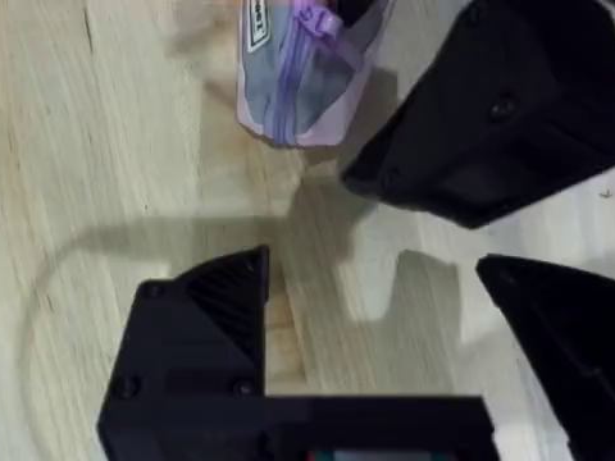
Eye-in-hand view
Of the surface at 568,78 and the surface at 191,181, the more remote from the camera is the surface at 191,181.
Measured from the camera, the surface at 547,256 is 0.32 meters away.
The surface at 568,78 lies at a distance from the surface at 547,256 of about 0.22 meters.
The segment joining the surface at 297,296 and the surface at 222,92 has a length of 0.14 meters.
Relative to the camera, the surface at 145,145 sits at a depth of 0.29 meters.
As the crow flies, the surface at 145,145 to the surface at 191,181 is 0.04 meters.
